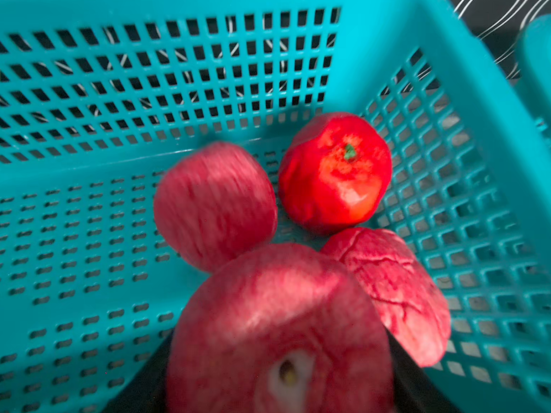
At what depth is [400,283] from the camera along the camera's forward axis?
11.0cm

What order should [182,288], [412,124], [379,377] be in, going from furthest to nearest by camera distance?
1. [182,288]
2. [412,124]
3. [379,377]

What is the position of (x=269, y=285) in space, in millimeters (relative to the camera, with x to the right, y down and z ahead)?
(-1, 20, 65)

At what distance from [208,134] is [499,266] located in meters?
0.190

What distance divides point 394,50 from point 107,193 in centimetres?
21.9

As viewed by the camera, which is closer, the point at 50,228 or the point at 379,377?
the point at 379,377

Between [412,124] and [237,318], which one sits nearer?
[237,318]

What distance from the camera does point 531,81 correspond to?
0.104 m

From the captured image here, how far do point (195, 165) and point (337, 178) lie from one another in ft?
0.244

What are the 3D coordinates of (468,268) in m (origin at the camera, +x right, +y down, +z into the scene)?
(0.099, 0.030, 0.120)

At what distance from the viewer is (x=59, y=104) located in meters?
0.143

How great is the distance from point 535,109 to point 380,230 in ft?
0.286

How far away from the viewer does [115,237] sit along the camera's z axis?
17.5 cm

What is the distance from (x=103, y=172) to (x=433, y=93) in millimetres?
228

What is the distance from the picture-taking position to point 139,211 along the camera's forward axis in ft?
0.600

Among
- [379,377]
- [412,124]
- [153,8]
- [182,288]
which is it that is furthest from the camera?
[182,288]

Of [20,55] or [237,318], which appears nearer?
[237,318]

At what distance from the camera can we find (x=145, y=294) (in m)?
0.165

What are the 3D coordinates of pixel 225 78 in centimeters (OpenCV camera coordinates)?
(-3.2, -7.7, 15.1)

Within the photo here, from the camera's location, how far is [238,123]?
0.600 feet

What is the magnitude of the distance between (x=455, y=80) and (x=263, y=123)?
0.405ft

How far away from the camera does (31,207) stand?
0.179 meters

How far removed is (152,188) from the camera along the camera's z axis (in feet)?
0.608
